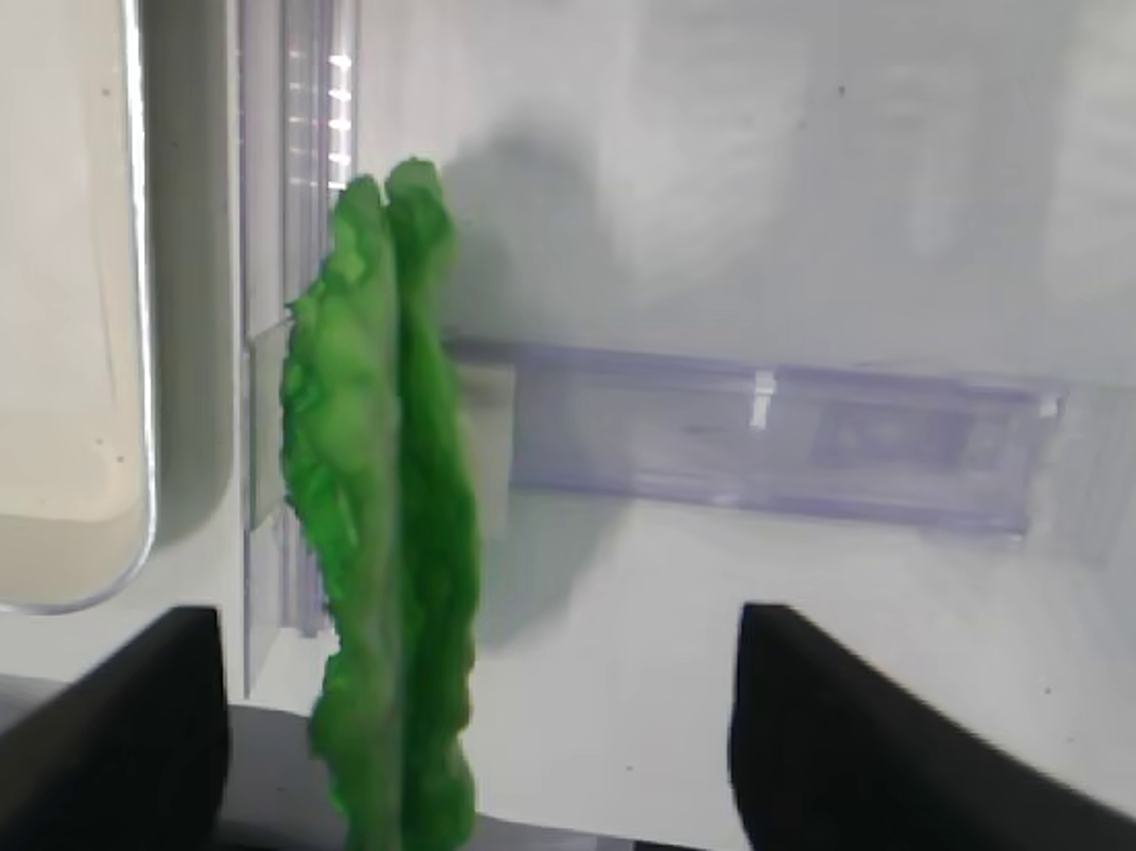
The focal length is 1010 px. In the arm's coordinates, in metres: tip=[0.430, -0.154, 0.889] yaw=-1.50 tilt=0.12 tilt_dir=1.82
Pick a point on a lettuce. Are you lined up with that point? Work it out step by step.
Lettuce: at (389, 600)
Going straight down, the gripper lands at: (489, 610)
Error right in the image ~ -0.010 m
Error up in the image ~ 0.010 m
Image right, in the arm's axes = (cos(yaw), sin(yaw)) = (cos(-1.50), sin(-1.50)) = (0.071, -0.997)
Image up, in the arm's axes = (-sin(yaw), cos(yaw)) = (0.997, 0.071)
Move = error right * image right + error up * image up = -0.010 * (0.071, -0.997) + 0.010 * (0.997, 0.071) = (0.009, 0.011) m
Goal = tip + move = (0.430, -0.154) + (0.009, 0.011) = (0.439, -0.143) m
Length of the move = sqrt(0.009**2 + 0.011**2) = 0.014 m
Lined up (within 0.02 m)? 0.014 < 0.02, so yes
